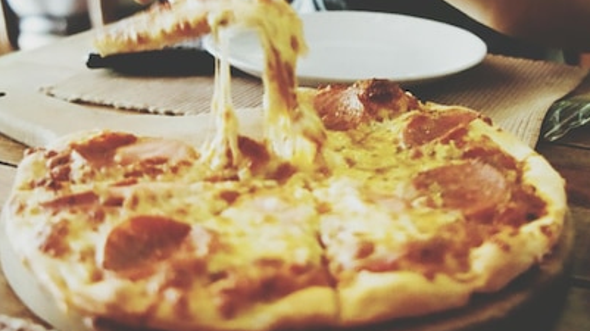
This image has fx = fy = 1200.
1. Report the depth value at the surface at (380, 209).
0.645 m
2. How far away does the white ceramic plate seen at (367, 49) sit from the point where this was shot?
0.944 m
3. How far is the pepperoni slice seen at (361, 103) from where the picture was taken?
0.770 m
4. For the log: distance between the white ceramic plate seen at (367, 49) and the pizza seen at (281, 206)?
0.319 m
